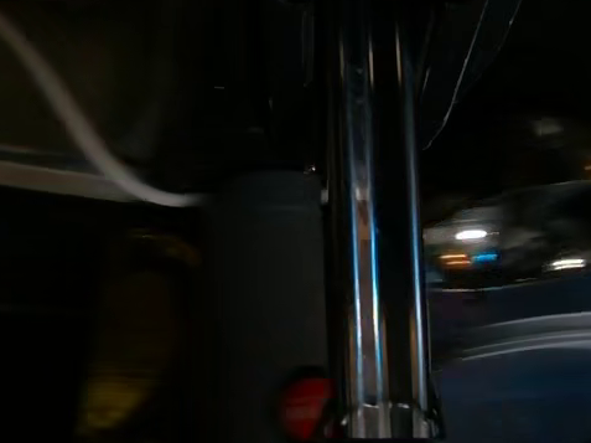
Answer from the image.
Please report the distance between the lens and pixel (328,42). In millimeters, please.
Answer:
70 millimeters
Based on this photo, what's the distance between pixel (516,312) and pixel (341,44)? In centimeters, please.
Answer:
37.6 centimeters
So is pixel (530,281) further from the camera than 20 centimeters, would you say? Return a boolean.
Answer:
true
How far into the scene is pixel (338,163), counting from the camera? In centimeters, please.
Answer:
7.1 centimeters
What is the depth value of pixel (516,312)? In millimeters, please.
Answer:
390 millimeters
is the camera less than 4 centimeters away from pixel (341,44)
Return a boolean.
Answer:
false
